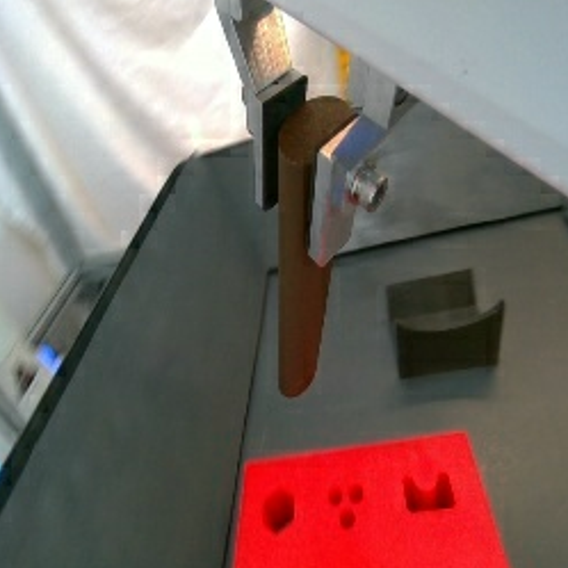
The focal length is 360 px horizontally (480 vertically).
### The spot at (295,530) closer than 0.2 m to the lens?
No.

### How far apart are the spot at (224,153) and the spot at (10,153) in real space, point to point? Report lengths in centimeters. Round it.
56 cm.

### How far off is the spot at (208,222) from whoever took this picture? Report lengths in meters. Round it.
0.64 m.

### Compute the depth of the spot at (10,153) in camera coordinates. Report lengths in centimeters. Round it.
85 cm.

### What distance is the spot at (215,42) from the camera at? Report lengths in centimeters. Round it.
73 cm.

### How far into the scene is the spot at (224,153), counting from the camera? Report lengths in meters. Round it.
0.73 m.

